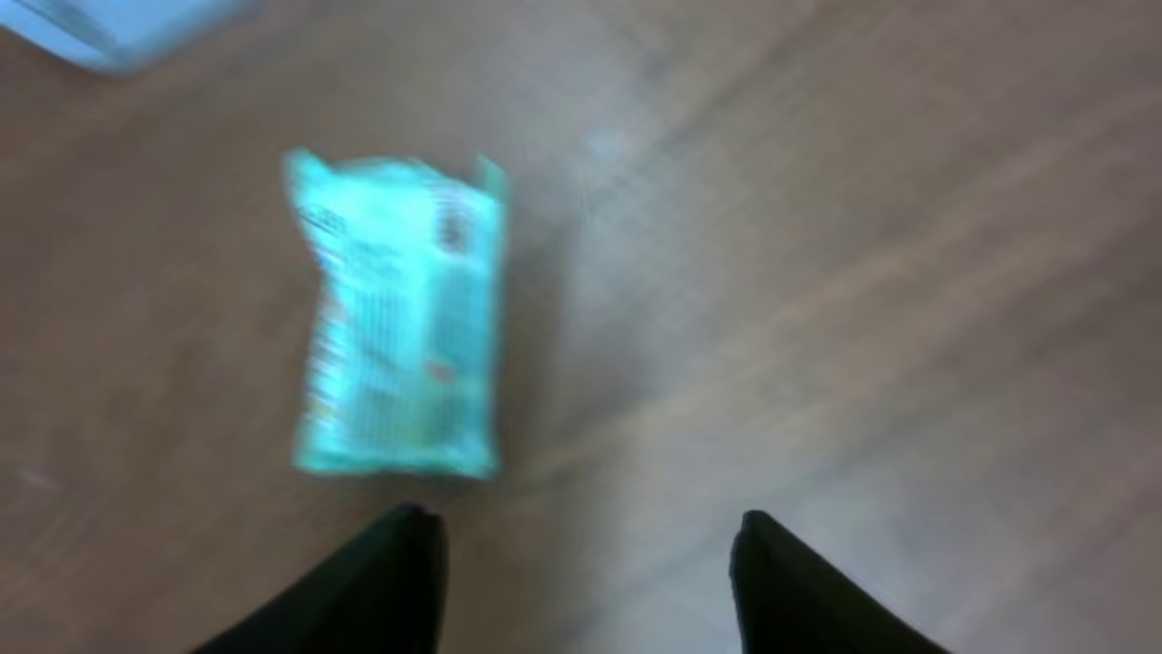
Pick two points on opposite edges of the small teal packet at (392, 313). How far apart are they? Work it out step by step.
Physical size ≈ 13.2 cm
Opposite edges: (389, 469), (396, 160)
Size in pixels = √((396 - 389)² + (469 - 160)²) = 309 px
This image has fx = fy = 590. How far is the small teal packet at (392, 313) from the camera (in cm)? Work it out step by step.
Distance = focal length × physical size / size in pixels = 590 × 13.2 / 309 = 25.2 cm
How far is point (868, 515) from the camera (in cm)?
27.4
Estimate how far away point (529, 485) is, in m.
0.263
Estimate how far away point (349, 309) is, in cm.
24.5
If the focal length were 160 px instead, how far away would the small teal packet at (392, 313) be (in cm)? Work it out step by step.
Distance = focal length × physical size / size in pixels = 160 × 13.2 / 309 = 6.8 cm
